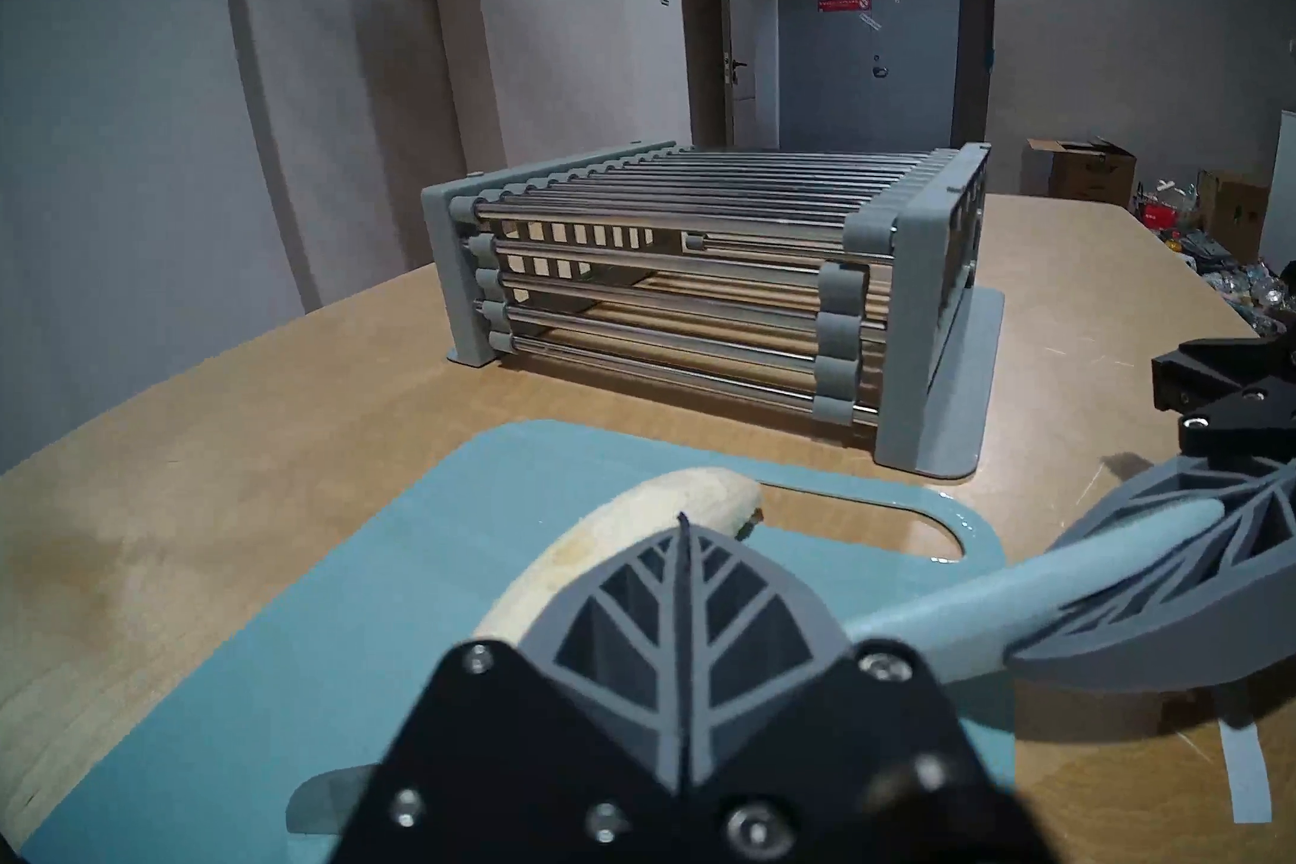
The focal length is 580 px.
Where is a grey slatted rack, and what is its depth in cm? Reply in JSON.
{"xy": [775, 319], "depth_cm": 20.2}
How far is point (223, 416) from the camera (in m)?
0.26
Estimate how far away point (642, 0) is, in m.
2.79
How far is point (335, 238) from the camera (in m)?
1.51
